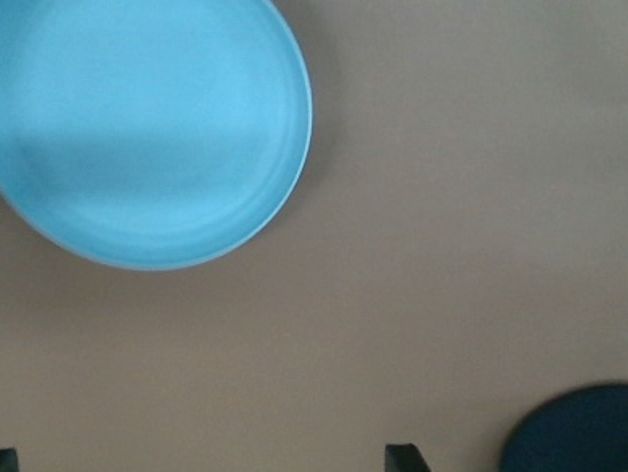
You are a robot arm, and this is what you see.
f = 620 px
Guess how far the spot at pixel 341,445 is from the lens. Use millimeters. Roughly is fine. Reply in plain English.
About 513mm.
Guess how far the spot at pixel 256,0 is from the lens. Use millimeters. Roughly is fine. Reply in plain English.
About 342mm.
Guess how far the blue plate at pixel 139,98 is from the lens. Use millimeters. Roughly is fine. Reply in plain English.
About 367mm.
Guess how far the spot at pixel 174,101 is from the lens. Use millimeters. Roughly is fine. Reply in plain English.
About 370mm.
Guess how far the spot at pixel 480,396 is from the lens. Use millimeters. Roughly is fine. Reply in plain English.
About 498mm.
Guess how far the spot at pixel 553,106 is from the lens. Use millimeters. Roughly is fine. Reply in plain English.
About 392mm.
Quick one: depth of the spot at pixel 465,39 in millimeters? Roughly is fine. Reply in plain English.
I'd estimate 368mm.
